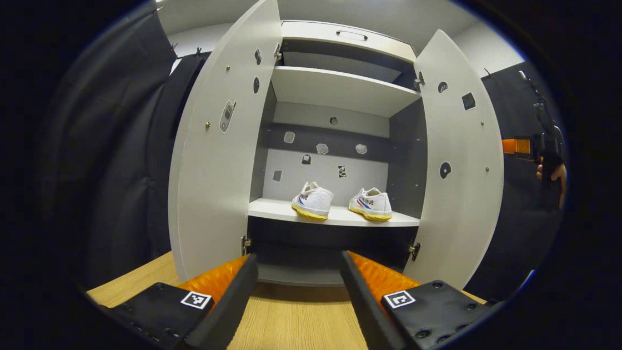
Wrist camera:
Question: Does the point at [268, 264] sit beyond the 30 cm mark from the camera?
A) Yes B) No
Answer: A

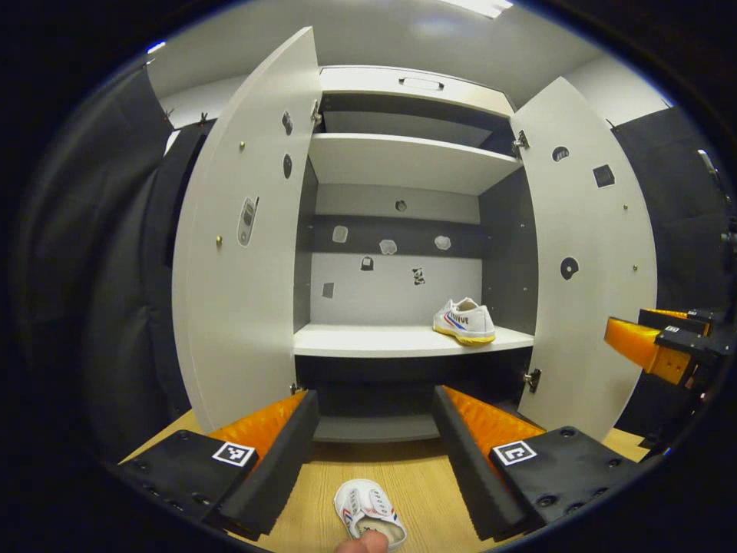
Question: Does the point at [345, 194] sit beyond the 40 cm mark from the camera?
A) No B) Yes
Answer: B

